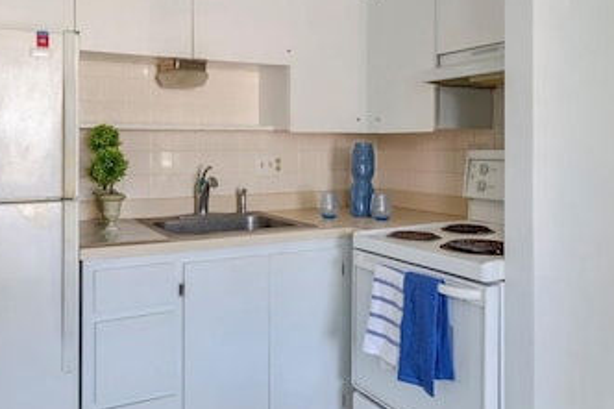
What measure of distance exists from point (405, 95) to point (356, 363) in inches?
48.0

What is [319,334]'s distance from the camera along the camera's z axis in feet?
7.30

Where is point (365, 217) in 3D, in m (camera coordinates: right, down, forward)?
(0.28, 0.06, 2.63)

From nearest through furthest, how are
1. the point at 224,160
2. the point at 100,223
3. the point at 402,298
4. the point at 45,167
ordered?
the point at 45,167 → the point at 402,298 → the point at 100,223 → the point at 224,160

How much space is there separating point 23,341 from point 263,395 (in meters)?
0.96

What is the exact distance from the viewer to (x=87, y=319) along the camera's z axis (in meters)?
1.73

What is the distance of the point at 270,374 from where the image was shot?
2124mm

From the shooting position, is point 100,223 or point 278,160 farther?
point 278,160

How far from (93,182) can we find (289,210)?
40.4 inches

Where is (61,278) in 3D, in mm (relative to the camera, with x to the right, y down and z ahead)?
(-743, 222, 1542)

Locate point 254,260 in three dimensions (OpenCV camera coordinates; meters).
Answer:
(-0.21, 0.21, 2.05)

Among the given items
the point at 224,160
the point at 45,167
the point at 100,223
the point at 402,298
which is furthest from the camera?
the point at 224,160

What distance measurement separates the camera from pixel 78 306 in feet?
5.53

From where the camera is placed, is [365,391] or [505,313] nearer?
[505,313]

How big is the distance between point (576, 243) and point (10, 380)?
169cm

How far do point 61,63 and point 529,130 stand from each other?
53.9 inches

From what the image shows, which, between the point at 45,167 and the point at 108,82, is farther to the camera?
the point at 108,82

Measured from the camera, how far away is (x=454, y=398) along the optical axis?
171 centimetres

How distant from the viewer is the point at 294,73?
251 centimetres

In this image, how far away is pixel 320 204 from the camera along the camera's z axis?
2.59 m

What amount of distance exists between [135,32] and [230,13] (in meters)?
0.45

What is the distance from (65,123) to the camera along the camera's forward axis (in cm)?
153

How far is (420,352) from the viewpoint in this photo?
173 centimetres
